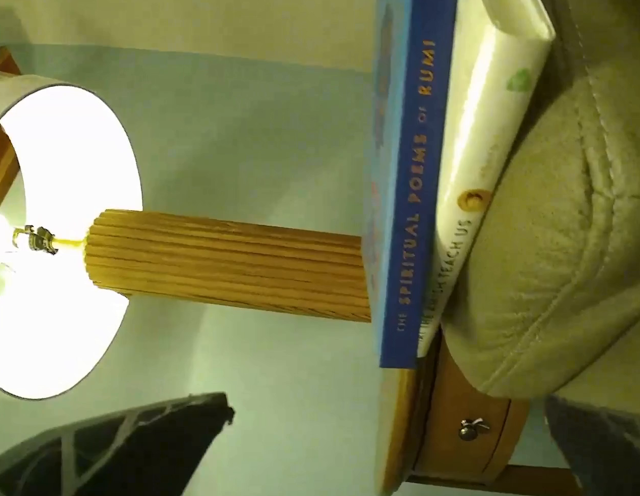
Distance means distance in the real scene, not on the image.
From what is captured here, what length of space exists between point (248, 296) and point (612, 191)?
0.58m

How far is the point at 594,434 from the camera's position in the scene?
86mm

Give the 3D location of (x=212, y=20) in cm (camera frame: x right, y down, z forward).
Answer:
(-29.8, -61.9, 134.8)

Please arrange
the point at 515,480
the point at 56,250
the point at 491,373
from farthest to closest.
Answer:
the point at 56,250 → the point at 515,480 → the point at 491,373

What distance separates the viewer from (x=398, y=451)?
483 millimetres

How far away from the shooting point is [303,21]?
4.286ft

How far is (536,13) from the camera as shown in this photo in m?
0.13

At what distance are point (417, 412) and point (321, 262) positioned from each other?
0.26m

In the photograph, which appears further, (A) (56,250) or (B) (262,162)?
(B) (262,162)

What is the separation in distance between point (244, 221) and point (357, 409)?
51.4cm

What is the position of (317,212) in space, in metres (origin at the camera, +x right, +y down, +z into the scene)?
(-0.011, -0.088, 1.193)

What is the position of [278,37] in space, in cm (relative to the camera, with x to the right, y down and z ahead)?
(-12.2, -57.9, 136.6)

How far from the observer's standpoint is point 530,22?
0.13 metres

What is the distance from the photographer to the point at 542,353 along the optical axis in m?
0.19

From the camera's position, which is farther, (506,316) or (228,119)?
(228,119)

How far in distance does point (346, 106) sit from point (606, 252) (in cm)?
128.8

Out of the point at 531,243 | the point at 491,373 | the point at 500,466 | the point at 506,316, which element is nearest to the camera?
the point at 531,243

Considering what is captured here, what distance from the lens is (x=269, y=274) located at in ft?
2.16

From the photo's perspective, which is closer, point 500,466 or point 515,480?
point 500,466

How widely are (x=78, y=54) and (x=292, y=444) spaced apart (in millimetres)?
1300

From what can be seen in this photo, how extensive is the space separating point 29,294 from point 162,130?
22.23 inches

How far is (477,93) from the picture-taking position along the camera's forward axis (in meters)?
0.14

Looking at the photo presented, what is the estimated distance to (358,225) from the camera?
3.860 ft
